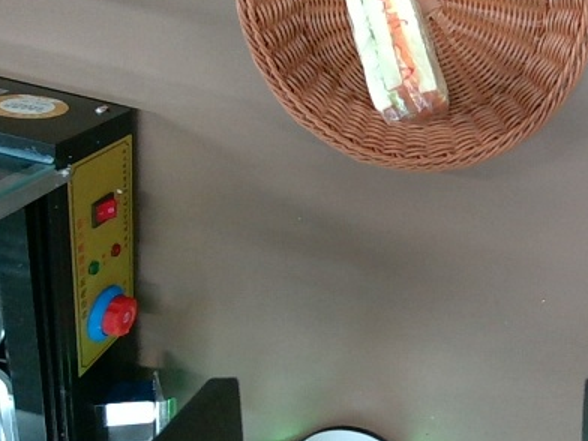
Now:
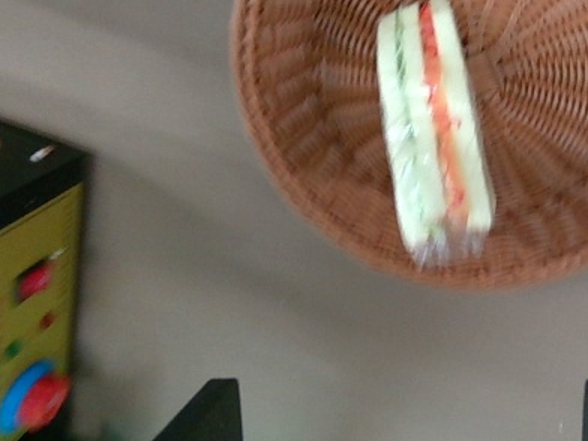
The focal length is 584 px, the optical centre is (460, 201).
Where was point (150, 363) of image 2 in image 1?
[199, 290]
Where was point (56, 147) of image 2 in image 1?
[111, 106]
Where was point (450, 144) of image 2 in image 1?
[401, 37]
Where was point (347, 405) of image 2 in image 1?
[363, 306]
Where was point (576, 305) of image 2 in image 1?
[536, 186]
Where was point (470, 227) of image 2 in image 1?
[421, 90]
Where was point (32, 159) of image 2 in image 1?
[95, 112]
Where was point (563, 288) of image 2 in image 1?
[522, 173]
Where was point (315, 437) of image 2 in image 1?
[341, 340]
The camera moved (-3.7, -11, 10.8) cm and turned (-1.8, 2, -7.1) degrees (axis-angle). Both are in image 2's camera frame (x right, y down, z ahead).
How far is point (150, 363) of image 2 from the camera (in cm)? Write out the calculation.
In image 1: (199, 290)
Lens distortion: small
Without the rotation = (199, 290) rotated by (1.8, -2, 7.1) degrees = (167, 238)
Shift in y = 238 − 363 = -125 px
Pixels from centre = 238 − 201 = 37 px
Depth = (focal length × move down − pixels from centre × move ahead) / shift = (584 × (-11) − 37 × 10.8) / (-125) = (-6424 − 399.6) / (-125) = -6823.6 / (-125) = 54.6 cm
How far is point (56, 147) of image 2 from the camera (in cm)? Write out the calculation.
In image 1: (111, 106)
Lens distortion: small
Without the rotation = (111, 106) rotated by (1.8, -2, 7.1) degrees = (96, 40)
Shift in y = 40 − 147 = -107 px
Pixels from centre = 40 − 201 = -161 px
Depth = (focal length × move down − pixels from centre × move ahead) / shift = (584 × (-11) − (-161) × 10.8) / (-107) = (-6424 − (-1738.8)) / (-107) = -4685.2 / (-107) = 43.8 cm
